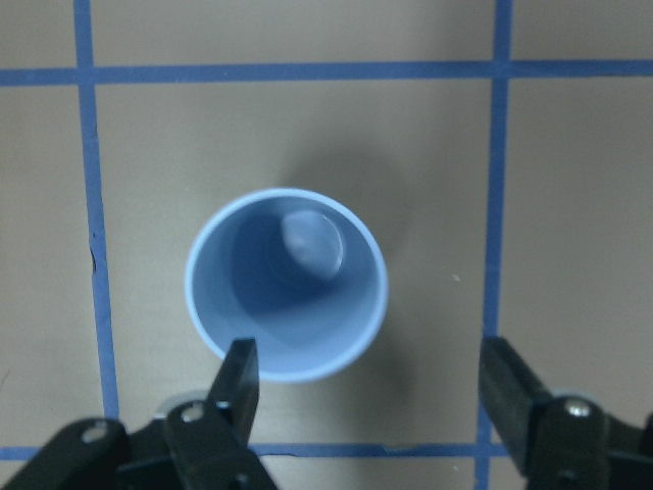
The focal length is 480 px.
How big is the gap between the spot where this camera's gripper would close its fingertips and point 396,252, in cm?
14.1

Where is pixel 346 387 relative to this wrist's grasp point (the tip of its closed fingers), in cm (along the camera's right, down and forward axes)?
(-0.4, 5.4, 14.7)

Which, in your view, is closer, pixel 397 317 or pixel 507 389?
pixel 507 389

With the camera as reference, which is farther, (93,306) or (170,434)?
(93,306)

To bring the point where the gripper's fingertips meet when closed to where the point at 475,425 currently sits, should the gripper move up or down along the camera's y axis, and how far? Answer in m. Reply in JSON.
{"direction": "down", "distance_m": 0.079}

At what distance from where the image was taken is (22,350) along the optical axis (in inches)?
12.07

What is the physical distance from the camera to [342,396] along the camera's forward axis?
0.31 meters

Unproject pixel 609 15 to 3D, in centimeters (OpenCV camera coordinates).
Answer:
(15.8, -13.1, 27.3)

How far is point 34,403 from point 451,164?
30.8cm

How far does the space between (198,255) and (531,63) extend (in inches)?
8.52

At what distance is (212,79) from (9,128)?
12.7cm

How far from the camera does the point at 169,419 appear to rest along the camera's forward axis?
0.10m

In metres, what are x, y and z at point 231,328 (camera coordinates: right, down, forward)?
(-0.049, 0.040, 0.226)

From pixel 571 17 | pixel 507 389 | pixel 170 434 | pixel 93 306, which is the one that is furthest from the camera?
pixel 93 306

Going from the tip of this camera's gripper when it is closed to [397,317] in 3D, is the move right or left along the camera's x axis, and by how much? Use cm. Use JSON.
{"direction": "right", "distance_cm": 2.8}

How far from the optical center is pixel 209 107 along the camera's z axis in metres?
0.28

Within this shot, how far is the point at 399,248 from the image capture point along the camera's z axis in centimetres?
29.3

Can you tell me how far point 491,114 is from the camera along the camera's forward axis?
0.28 m

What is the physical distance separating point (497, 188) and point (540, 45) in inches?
3.35

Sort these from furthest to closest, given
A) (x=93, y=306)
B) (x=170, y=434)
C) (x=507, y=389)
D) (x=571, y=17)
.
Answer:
(x=93, y=306) → (x=571, y=17) → (x=507, y=389) → (x=170, y=434)

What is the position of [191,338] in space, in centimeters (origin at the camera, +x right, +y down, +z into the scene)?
(-9.1, 6.0, 30.4)

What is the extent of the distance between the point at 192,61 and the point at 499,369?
241mm

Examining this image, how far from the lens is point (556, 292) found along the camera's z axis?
296 millimetres

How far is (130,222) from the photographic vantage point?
0.964ft

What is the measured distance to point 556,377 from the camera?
0.30 m

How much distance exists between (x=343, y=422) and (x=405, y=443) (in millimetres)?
43

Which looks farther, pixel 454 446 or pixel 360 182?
pixel 454 446
